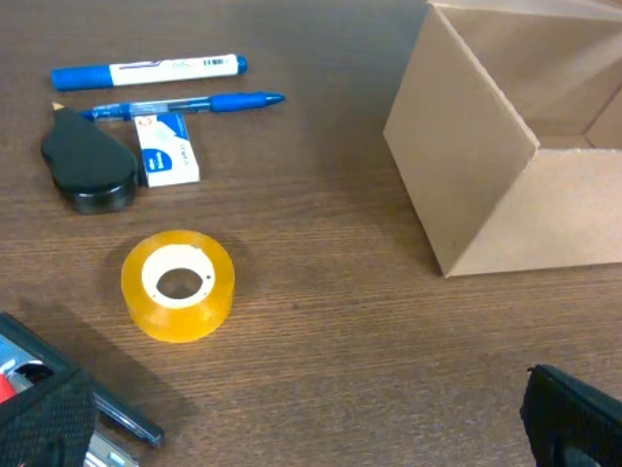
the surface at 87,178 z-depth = 9.8 inches
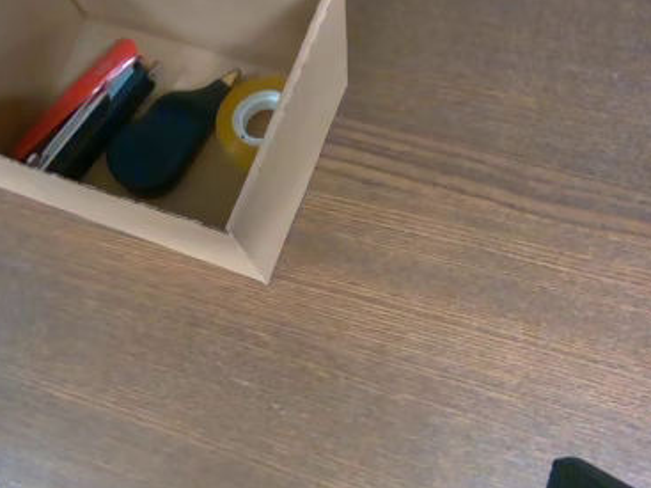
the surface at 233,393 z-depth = 12.5 inches
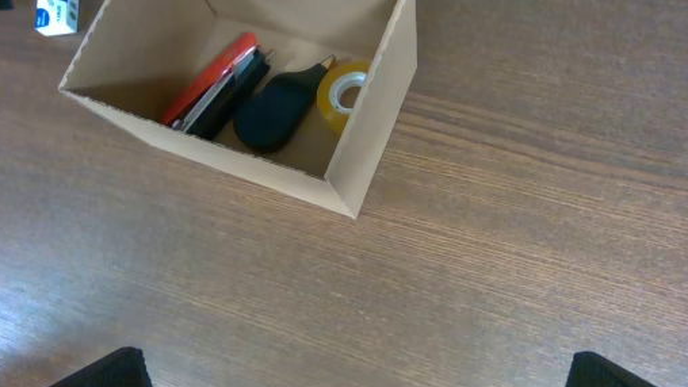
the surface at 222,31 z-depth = 15.7 inches
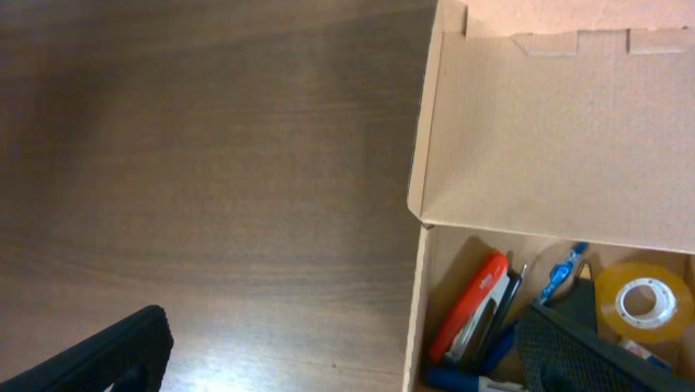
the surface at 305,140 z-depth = 14.0 inches
